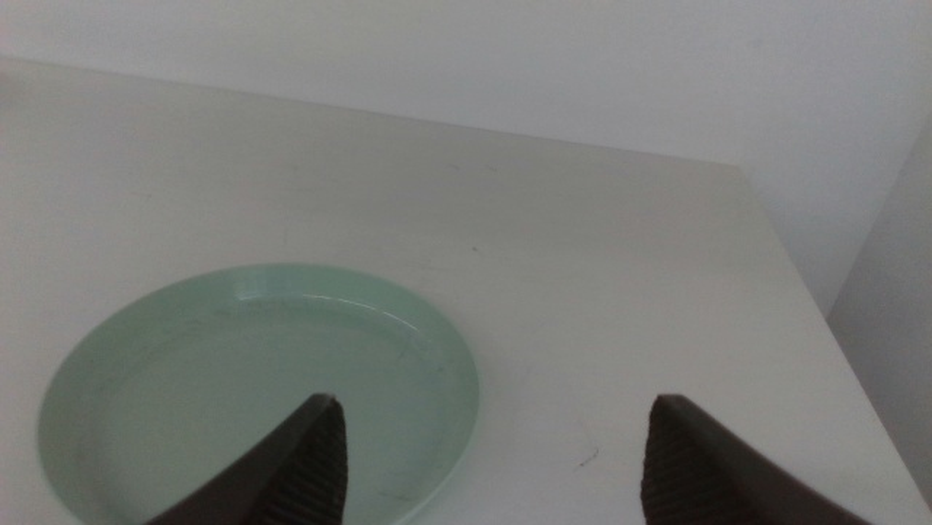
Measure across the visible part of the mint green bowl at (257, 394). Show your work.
Actual span ≈ 19.1 cm
Edge pixels: (45, 394), (478, 394)
Span in the image = 478 - 45 = 433 px
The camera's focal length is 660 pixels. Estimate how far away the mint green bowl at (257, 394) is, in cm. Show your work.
Distance = focal length × actual span / span in the image = 660 × 19.1 / 433 = 29.1 cm
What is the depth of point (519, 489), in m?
0.292
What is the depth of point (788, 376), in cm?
37.7
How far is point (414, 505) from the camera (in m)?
0.267
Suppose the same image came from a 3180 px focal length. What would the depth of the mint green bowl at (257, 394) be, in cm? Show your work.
Distance = focal length × actual span / span in the image = 3180 × 19.1 / 433 = 140.3 cm
